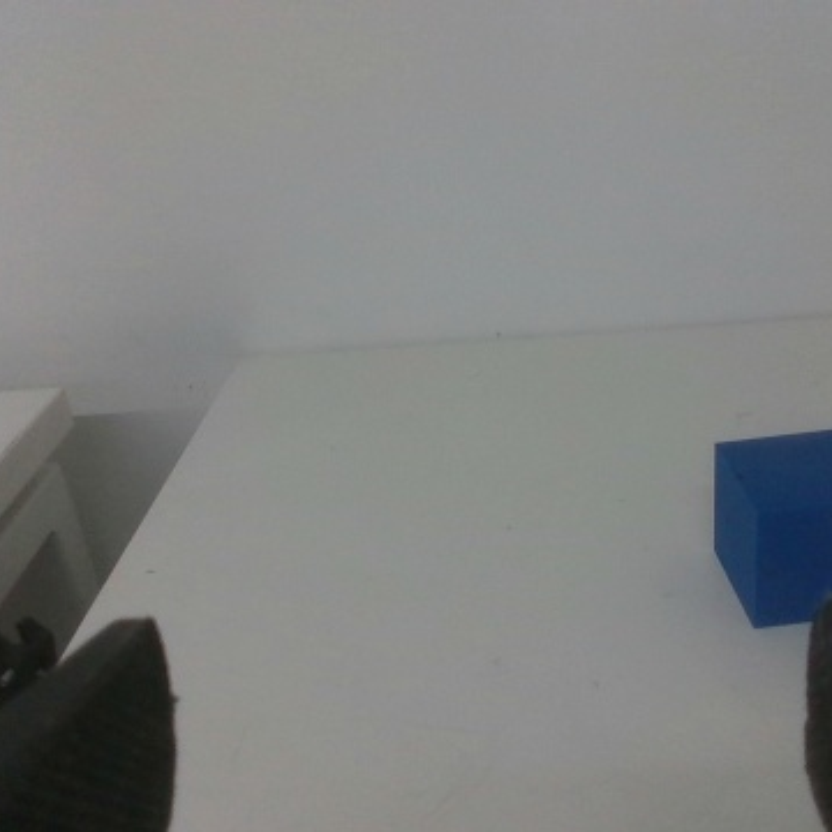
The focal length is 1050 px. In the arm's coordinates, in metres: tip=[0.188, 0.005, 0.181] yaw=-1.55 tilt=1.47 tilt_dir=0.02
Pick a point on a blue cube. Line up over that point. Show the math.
Blue cube: pixel (807, 525)
Spot straight below the gripper: below the picture
Offset right in the picture ≈ 0.106 m
Offset up in the picture ≈ 0.215 m
Picture right, in the arm's axes = (cos(yaw), sin(yaw)) = (cos(-1.55), sin(-1.55)) = (0.021, -1.000)
Picture up, in the arm's axes = (-sin(yaw), cos(yaw)) = (1.000, 0.021)
Move = offset right × picture right + offset up × picture up = 0.106 × (0.021, -1.000) + 0.215 × (1.000, 0.021) = (0.217, -0.101) m
Goal = tip + move = (0.188, 0.005) + (0.217, -0.101) = (0.405, -0.096) m
Distance to move = √(0.217² + (-0.101)²) = 0.239 m
Lined up before the move (within 0.02 m)? 0.239 ≥ 0.02, so no
